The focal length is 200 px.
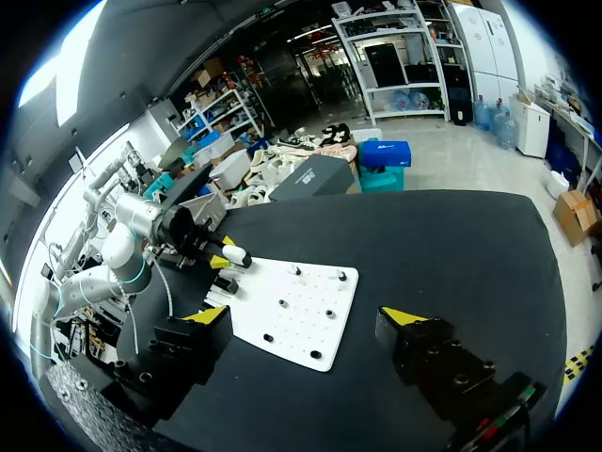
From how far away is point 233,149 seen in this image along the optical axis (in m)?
2.54

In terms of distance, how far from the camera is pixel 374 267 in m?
0.29

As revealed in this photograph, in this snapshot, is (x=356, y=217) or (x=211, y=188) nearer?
(x=356, y=217)

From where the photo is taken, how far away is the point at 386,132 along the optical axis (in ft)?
7.29

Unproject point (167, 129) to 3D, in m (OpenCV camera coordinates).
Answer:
(-3.371, -2.633, 3.483)

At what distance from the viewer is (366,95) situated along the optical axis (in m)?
2.25

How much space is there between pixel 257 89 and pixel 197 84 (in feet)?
5.06

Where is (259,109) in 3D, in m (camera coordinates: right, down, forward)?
(-0.845, -2.334, 3.044)

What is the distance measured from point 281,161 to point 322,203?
2.420 feet

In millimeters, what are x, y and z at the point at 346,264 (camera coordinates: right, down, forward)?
(67, 44, 313)

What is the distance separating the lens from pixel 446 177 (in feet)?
4.33

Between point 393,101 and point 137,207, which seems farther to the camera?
point 393,101

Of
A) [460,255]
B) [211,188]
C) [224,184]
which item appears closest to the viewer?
[460,255]

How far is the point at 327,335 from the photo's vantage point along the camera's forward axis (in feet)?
0.78

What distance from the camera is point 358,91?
307.1cm

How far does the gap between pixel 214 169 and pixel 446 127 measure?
2.85m

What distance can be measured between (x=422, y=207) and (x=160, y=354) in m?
0.40

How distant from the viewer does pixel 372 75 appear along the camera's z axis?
1975mm

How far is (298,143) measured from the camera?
3.780ft

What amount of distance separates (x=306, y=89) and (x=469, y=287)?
4.60 meters

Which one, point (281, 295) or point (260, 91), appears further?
point (260, 91)

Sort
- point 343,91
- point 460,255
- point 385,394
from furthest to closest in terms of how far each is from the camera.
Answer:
point 343,91 → point 460,255 → point 385,394

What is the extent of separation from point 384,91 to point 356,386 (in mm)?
3256
